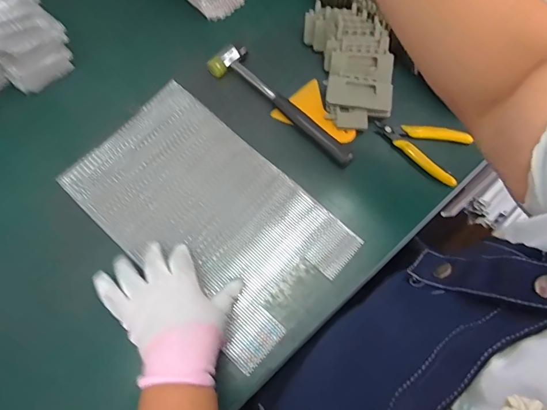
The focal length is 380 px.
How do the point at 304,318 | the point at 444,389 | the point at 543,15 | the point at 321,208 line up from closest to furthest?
the point at 444,389 → the point at 543,15 → the point at 304,318 → the point at 321,208

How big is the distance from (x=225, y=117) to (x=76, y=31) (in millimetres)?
234

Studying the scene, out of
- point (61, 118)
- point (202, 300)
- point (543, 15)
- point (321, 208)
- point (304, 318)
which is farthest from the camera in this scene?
point (61, 118)

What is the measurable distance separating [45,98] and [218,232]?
0.316 m

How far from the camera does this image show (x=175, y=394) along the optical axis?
1.037ft

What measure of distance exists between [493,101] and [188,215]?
13.42 inches

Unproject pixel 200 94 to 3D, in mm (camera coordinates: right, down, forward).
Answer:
(-108, -164, 568)

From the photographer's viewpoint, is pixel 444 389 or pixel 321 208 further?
pixel 321 208

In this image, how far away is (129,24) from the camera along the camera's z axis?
0.547 metres

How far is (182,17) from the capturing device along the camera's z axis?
0.568 metres

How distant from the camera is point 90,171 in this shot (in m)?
0.480

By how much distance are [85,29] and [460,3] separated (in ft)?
1.566

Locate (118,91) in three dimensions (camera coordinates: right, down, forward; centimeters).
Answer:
(-22.5, -16.5, 55.7)

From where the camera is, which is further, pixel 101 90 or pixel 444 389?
pixel 101 90

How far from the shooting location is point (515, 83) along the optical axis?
12.43 inches

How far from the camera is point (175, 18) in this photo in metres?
0.564

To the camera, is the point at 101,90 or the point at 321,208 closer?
the point at 321,208

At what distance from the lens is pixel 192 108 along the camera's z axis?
50.8 centimetres

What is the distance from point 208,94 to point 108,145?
0.531 ft

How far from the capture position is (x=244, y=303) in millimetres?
435

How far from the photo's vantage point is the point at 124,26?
546 millimetres

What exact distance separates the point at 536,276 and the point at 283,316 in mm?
266

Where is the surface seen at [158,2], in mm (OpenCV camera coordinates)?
(-168, -295, 558)
